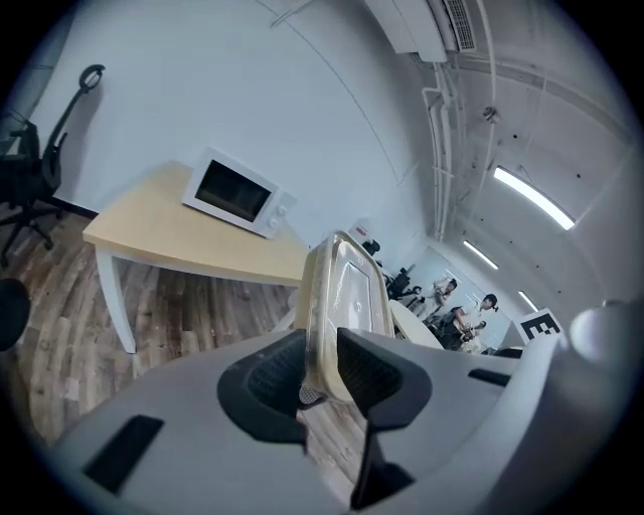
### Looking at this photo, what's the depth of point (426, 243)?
17.2 feet

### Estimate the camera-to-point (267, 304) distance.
4.9 feet

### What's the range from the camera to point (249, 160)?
3.6 feet

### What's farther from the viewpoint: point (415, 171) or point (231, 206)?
point (415, 171)

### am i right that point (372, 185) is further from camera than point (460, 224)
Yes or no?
no

